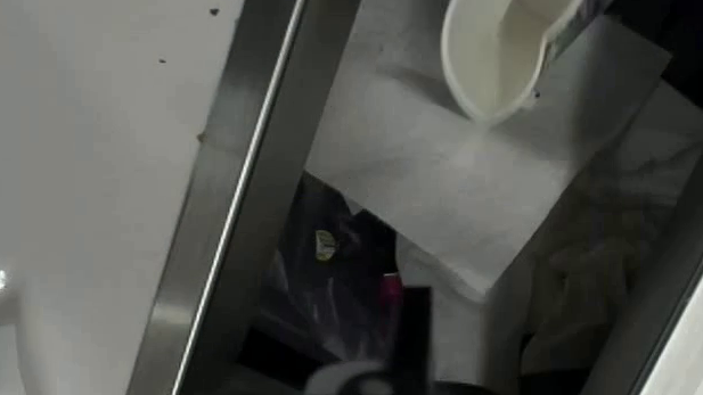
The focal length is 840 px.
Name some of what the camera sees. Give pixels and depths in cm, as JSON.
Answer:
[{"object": "paper cup", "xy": [498, 48], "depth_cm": 41.7}]

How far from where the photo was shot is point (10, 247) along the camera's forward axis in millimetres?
324

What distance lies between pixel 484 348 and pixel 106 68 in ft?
0.879

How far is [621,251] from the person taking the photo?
41.3cm

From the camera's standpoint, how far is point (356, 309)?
50.0cm

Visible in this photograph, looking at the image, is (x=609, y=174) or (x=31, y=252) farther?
(x=609, y=174)

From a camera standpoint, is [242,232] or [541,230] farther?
[541,230]

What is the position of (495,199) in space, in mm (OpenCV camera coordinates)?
(75, 1, 427)

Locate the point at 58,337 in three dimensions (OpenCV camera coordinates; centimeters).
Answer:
(-11.0, 5.4, 32.9)

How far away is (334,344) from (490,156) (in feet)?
0.487

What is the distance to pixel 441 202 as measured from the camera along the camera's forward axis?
45.0 cm

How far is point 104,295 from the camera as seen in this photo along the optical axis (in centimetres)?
32.0

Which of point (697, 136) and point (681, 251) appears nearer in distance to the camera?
point (681, 251)

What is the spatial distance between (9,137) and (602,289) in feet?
0.936

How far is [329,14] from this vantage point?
1.000 feet

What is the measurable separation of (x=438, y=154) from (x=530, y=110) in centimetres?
5.8

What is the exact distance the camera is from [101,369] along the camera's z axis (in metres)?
0.329

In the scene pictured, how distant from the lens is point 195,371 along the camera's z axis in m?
0.332
